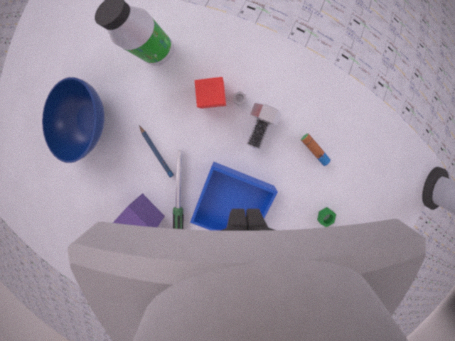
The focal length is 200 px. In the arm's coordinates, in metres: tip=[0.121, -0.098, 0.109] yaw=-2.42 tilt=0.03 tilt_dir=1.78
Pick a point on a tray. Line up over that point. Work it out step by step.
Tray: at (229, 197)
Going straight down, the gripper lands at: (240, 169)
Gap right in the picture ≈ -0.014 m
Gap up in the picture ≈ -0.038 m
Picture right, in the arm's axes = (cos(yaw), sin(yaw)) = (cos(-2.42), sin(-2.42)) = (-0.751, -0.661)
Picture up, in the arm's axes = (-sin(yaw), cos(yaw)) = (0.661, -0.751)
Move = gap right × picture right + gap up × picture up = -0.014 × (-0.751, -0.661) + (-0.038) × (0.661, -0.751) = (-0.015, 0.038) m
Target = tip + move = (0.121, -0.098) + (-0.015, 0.038) = (0.106, -0.060) m
Distance to move = √((-0.015)² + 0.038²) = 0.041 m
Lined up before moving (within 0.02 m)? 0.041 ≥ 0.02, so no
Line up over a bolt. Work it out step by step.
Bolt: at (264, 118)
Going straight down, the gripper lands at: (240, 169)
Gap right in the picture ≈ 0.025 m
Gap up in the picture ≈ 0.067 m
Picture right, in the arm's axes = (cos(yaw), sin(yaw)) = (cos(-2.42), sin(-2.42)) = (-0.751, -0.661)
Picture up, in the arm's axes = (-sin(yaw), cos(yaw)) = (0.661, -0.751)
Move = gap right × picture right + gap up × picture up = 0.025 × (-0.751, -0.661) + 0.067 × (0.661, -0.751) = (0.026, -0.067) m
Target = tip + move = (0.121, -0.098) + (0.026, -0.067) = (0.147, -0.165) m
Distance to move = √(0.026² + (-0.067)²) = 0.072 m
Lined up before moving (within 0.02 m)? 0.072 ≥ 0.02, so no
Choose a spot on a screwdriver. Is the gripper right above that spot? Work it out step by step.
Screwdriver: at (178, 207)
Going straight down, the gripper lands at: (240, 169)
Gap right in the picture ≈ -0.086 m
Gap up in the picture ≈ -0.054 m
Picture right, in the arm's axes = (cos(yaw), sin(yaw)) = (cos(-2.42), sin(-2.42)) = (-0.751, -0.661)
Picture up, in the arm's axes = (-sin(yaw), cos(yaw)) = (0.661, -0.751)
Move = gap right × picture right + gap up × picture up = -0.086 × (-0.751, -0.661) + (-0.054) × (0.661, -0.751) = (0.029, 0.097) m
Target = tip + move = (0.121, -0.098) + (0.029, 0.097) = (0.150, -0.001) m
Distance to move = √(0.029² + 0.097²) = 0.101 m
Lined up (within 0.02 m)? 0.101 ≥ 0.02, so no
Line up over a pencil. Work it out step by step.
Pencil: at (156, 152)
Going straight down, the gripper lands at: (240, 169)
Gap right in the picture ≈ -0.114 m
Gap up in the picture ≈ 0.025 m
Picture right, in the arm's axes = (cos(yaw), sin(yaw)) = (cos(-2.42), sin(-2.42)) = (-0.751, -0.661)
Picture up, in the arm's axes = (-sin(yaw), cos(yaw)) = (0.661, -0.751)
Move = gap right × picture right + gap up × picture up = -0.114 × (-0.751, -0.661) + 0.025 × (0.661, -0.751) = (0.102, 0.057) m
Target = tip + move = (0.121, -0.098) + (0.102, 0.057) = (0.223, -0.041) m
Distance to move = √(0.102² + 0.057²) = 0.117 m
Lined up before moving (within 0.02 m)? 0.117 ≥ 0.02, so no
